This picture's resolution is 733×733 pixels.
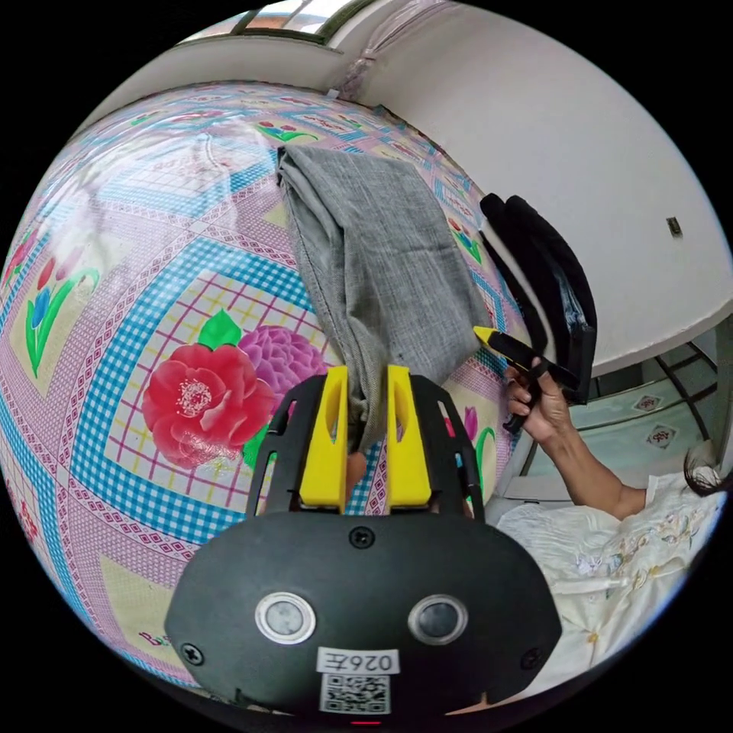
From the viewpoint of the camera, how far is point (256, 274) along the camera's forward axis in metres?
0.156

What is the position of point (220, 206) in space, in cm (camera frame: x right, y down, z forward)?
(-16.0, -17.8, 15.1)

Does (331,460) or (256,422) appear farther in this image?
(256,422)

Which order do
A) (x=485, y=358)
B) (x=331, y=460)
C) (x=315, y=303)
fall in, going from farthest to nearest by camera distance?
(x=485, y=358) → (x=315, y=303) → (x=331, y=460)

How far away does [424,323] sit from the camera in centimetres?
21.5

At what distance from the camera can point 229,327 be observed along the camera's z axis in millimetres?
136

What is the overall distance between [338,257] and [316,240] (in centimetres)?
3.5

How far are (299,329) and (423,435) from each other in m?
0.128

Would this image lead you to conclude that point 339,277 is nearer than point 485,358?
Yes

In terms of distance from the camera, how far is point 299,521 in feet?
0.160

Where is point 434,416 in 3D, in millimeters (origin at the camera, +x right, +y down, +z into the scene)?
(28, 18, 92)

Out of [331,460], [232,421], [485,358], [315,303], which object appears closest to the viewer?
[331,460]

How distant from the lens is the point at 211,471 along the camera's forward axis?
108 mm

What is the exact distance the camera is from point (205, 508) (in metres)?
0.098

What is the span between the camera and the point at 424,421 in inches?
3.50

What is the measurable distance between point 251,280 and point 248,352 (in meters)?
0.064

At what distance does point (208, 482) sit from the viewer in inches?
4.14

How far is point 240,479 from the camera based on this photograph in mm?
117

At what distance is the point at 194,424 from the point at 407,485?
0.135m

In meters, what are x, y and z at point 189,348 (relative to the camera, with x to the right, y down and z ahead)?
(-0.127, -0.018, 0.118)

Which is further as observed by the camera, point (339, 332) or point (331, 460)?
point (339, 332)

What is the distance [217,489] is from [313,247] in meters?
0.213
